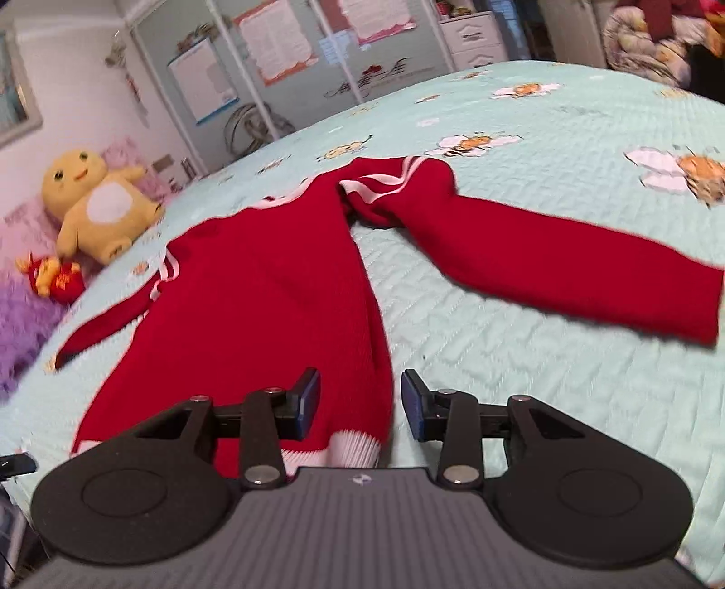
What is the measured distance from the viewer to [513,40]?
88.97 inches

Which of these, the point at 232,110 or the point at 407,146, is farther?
the point at 232,110

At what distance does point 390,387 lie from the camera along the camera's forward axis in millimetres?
174

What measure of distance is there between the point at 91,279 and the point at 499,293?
1507 mm

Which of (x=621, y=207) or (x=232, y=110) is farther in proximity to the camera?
(x=232, y=110)

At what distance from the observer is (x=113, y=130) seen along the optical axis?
5.036 ft

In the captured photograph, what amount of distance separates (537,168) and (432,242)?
7.15 inches

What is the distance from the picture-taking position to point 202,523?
42 mm

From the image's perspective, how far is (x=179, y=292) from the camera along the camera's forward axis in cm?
41.2

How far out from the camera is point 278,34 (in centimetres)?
177.2

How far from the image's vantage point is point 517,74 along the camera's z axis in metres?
0.821

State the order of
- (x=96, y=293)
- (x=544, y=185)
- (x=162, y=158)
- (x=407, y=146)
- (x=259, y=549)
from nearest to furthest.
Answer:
1. (x=259, y=549)
2. (x=544, y=185)
3. (x=407, y=146)
4. (x=96, y=293)
5. (x=162, y=158)

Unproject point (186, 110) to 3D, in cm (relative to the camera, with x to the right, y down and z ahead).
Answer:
(-140.4, -146.0, 209.7)

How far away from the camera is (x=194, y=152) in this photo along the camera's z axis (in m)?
2.311

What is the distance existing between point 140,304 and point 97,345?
0.128 m

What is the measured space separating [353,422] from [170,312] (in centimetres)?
33.3

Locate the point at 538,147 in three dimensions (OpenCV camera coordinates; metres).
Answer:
(0.221, -0.190, 0.362)

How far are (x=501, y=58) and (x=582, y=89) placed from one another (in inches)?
70.10

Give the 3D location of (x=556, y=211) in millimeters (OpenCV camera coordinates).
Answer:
(163, -72, 249)

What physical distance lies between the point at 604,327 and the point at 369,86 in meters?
2.368

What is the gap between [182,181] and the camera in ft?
6.486

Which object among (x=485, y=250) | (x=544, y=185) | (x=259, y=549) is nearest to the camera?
(x=259, y=549)
